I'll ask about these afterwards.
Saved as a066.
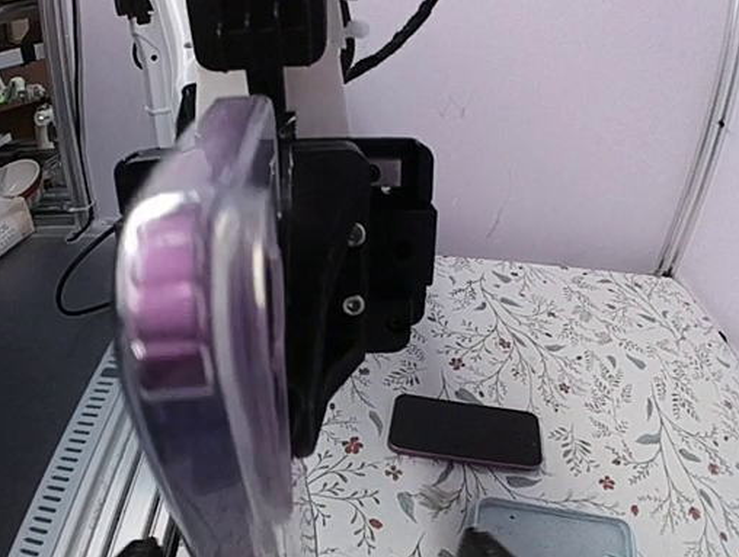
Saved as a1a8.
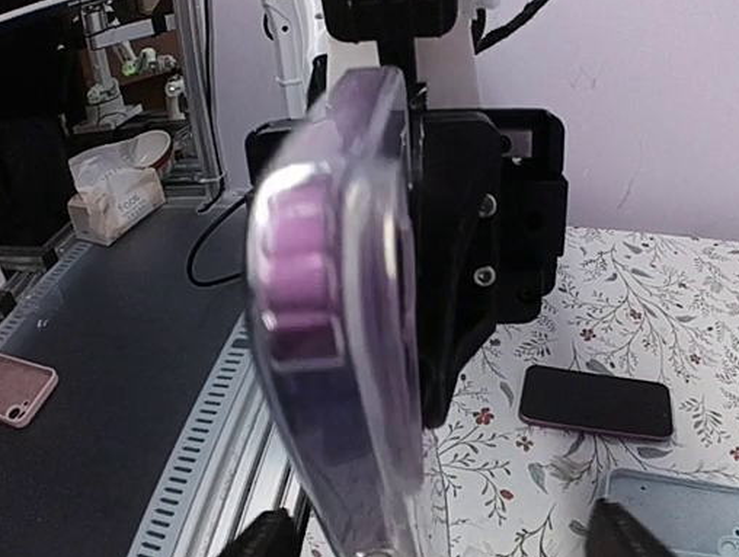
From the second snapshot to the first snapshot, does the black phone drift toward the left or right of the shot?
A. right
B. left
B
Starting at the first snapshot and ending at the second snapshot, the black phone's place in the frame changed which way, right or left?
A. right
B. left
A
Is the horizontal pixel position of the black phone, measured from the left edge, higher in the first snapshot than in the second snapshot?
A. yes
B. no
B
